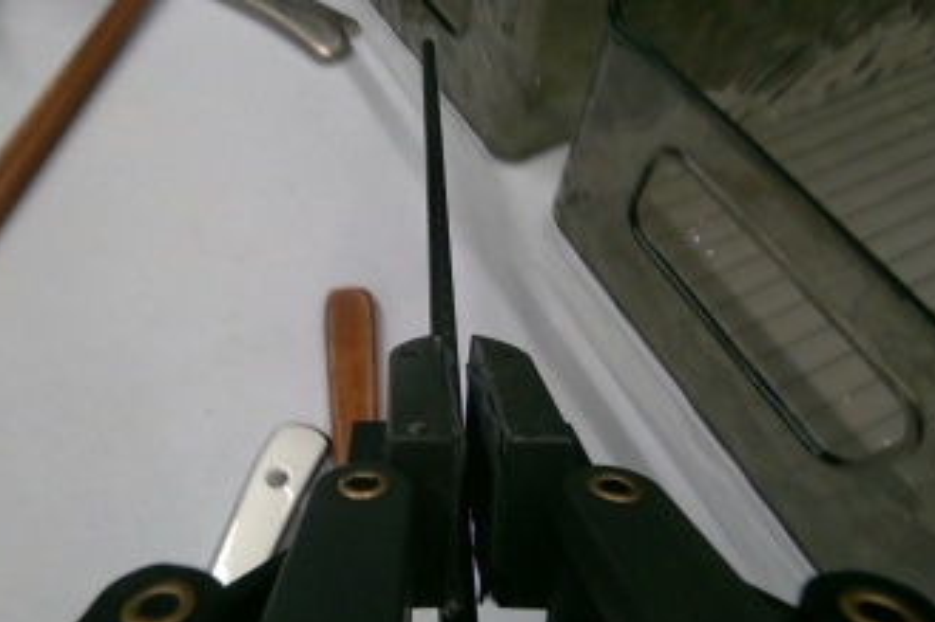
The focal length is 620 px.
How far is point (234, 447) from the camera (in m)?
0.180
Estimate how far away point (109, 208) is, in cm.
22.9
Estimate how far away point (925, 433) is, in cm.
11.7
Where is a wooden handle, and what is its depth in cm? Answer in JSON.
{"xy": [353, 305], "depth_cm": 19.6}
